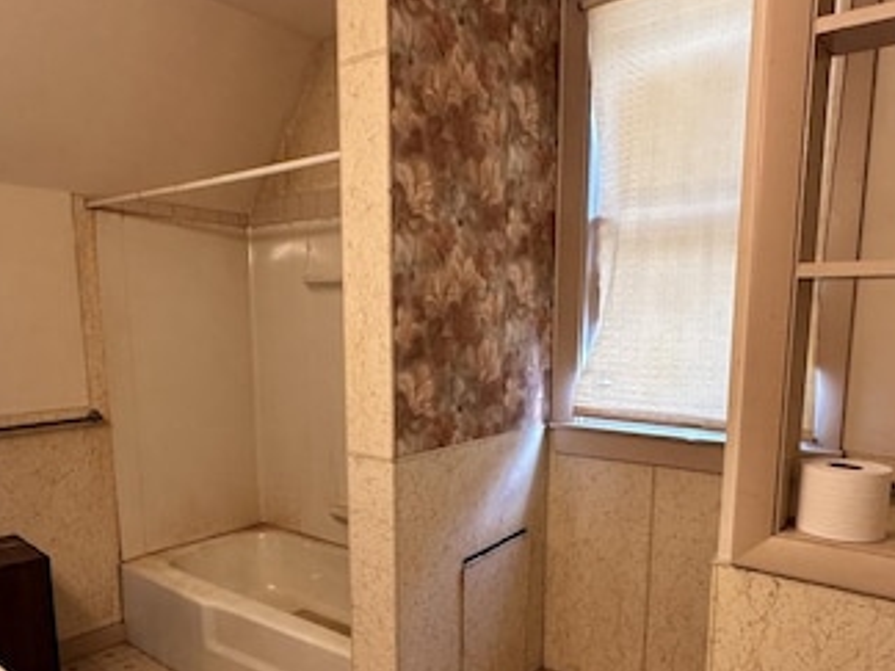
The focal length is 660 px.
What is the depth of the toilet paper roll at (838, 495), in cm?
99.2
